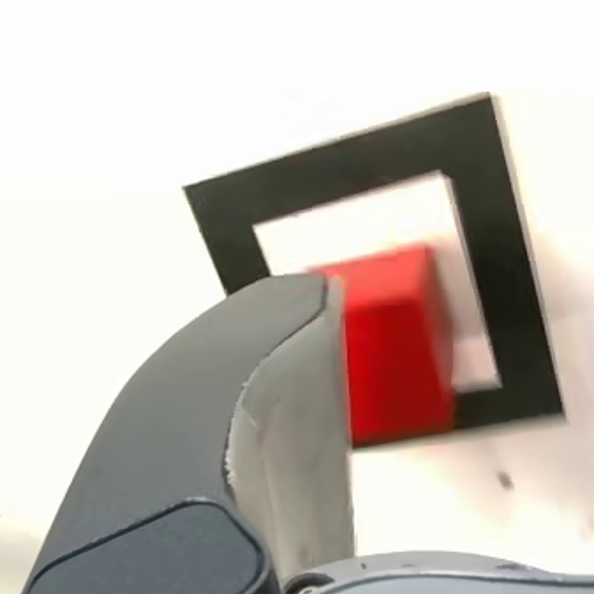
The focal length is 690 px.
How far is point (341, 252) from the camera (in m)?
0.21
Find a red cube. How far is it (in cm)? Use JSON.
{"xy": [392, 341], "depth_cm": 18.2}
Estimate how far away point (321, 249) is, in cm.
21.6
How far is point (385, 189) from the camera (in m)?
0.20
